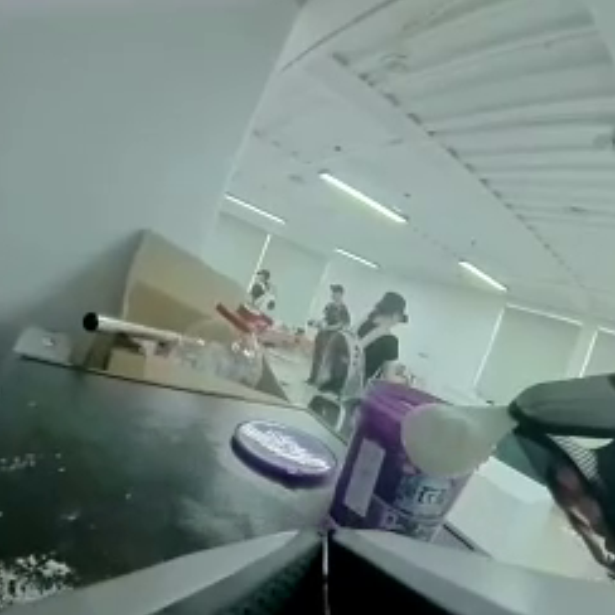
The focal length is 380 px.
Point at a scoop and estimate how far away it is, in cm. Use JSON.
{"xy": [454, 437], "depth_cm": 19.0}
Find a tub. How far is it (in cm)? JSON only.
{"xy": [389, 462], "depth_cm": 38.2}
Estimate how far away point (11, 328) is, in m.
1.171
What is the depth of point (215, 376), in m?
0.915
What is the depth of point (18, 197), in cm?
106.3
